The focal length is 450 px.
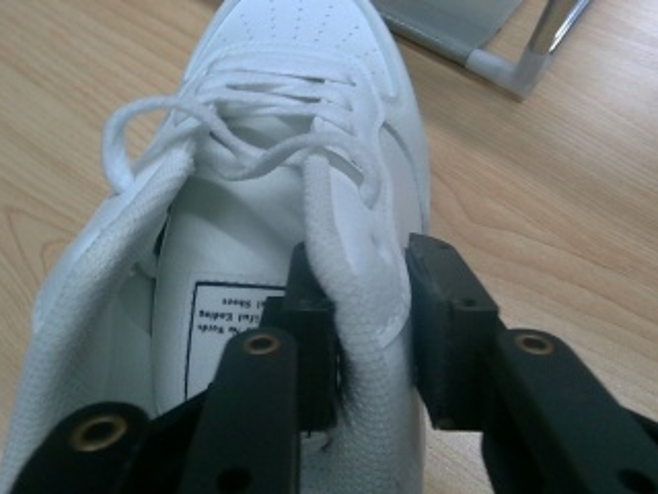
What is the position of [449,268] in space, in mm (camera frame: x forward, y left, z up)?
(89, -24, -4)

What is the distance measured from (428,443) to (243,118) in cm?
12.9

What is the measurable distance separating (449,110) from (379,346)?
17.7cm

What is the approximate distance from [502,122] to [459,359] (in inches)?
7.11

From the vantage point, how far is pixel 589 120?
22.2 cm

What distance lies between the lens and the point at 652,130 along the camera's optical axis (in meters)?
0.220

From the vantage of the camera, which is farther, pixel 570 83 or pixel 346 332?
pixel 570 83

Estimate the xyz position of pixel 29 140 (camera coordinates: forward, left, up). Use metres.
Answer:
(0.223, 0.150, 0.053)

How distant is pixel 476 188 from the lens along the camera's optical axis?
206 mm

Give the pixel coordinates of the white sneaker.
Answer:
(288, 175)

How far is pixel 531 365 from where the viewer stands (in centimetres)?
6.5

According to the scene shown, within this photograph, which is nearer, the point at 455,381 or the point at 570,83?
the point at 455,381

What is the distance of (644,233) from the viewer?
196mm

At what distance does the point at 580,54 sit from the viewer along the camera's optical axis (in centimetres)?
24.2

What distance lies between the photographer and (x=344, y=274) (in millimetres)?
83

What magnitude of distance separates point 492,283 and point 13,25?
0.301m

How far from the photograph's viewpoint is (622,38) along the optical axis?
24.7 centimetres

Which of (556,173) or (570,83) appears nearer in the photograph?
(556,173)
